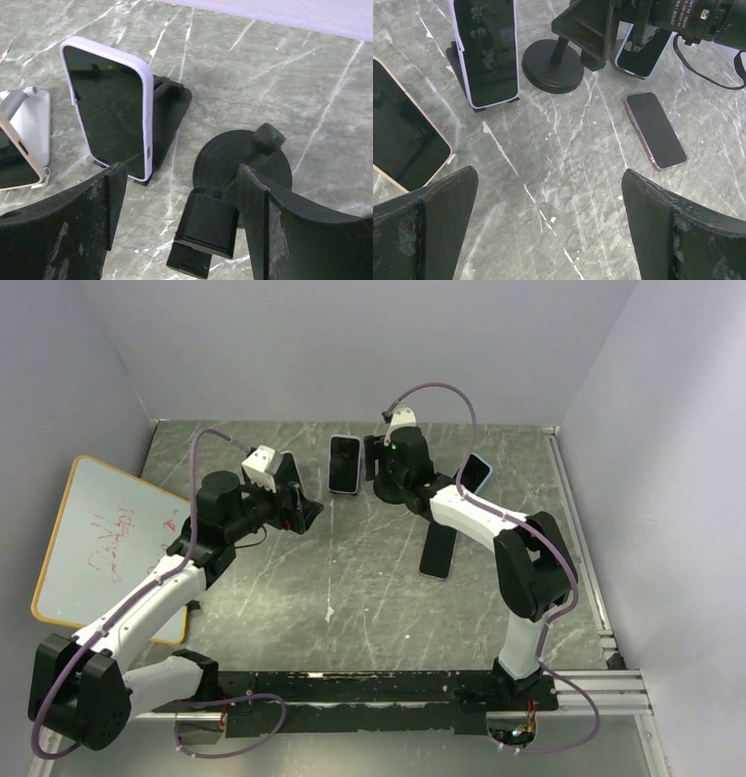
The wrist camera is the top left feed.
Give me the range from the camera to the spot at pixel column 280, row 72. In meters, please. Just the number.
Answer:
0.333
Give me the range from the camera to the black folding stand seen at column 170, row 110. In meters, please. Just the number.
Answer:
0.322
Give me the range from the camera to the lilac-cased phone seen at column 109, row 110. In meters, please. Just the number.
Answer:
0.217
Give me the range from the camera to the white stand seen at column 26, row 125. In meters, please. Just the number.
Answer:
0.328
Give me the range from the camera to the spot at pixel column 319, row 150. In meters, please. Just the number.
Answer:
0.297
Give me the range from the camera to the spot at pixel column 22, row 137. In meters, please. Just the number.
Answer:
0.322
